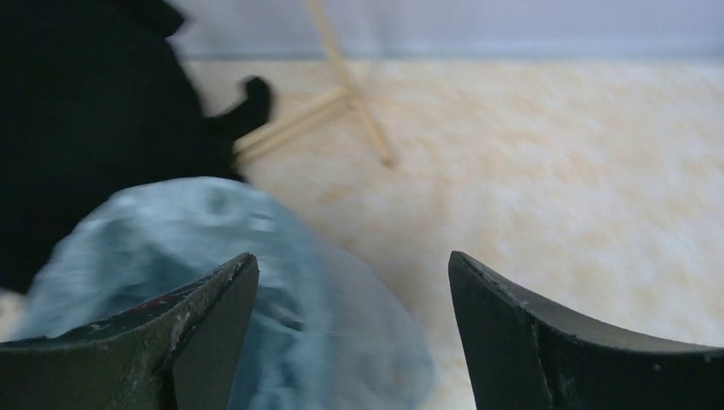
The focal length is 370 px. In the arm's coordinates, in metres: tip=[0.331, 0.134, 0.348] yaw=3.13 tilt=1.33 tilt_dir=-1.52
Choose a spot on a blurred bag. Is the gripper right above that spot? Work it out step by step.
Blurred bag: at (213, 248)
Where the gripper would land: (425, 344)
Error right in the image ≈ -0.129 m
Error up in the image ≈ 0.046 m
Image right, in the arm's axes = (cos(yaw), sin(yaw)) = (cos(3.13), sin(3.13)) = (-1.000, 0.012)
Image up, in the arm's axes = (-sin(yaw), cos(yaw)) = (-0.012, -1.000)
Move = error right · image right + error up · image up = -0.129 · (-1.000, 0.012) + 0.046 · (-0.012, -1.000) = (0.128, -0.048) m
New position = tip + move = (0.331, 0.134) + (0.128, -0.048) = (0.459, 0.086) m
Distance to move = √(0.128² + (-0.048)²) = 0.137 m
Lined up (within 0.02 m)? 0.137 ≥ 0.02, so no
